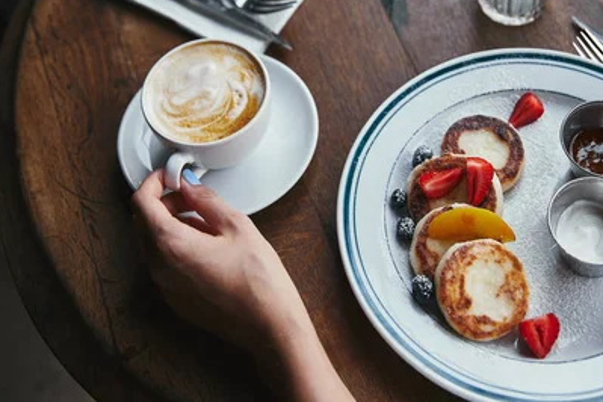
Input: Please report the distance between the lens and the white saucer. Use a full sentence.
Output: From where the picture was taken, the white saucer is about 101.0 cm away.
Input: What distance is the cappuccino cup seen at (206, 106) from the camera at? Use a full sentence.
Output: The image puts the cappuccino cup seen at (206, 106) at a depth of 99.7 cm.
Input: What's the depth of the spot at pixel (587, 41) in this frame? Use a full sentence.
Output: From the viewpoint of this photo, the spot at pixel (587, 41) is 105.9 cm away.
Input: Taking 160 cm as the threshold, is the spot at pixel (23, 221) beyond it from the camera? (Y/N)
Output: N.
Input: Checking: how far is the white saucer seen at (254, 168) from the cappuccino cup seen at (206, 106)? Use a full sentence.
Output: The white saucer seen at (254, 168) and the cappuccino cup seen at (206, 106) sit about 5.8 cm from each other.
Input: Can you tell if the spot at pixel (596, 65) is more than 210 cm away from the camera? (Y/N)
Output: N.
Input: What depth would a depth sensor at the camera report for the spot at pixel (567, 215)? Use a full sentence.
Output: The estimated depth of the spot at pixel (567, 215) from the camera is 96.4 cm.
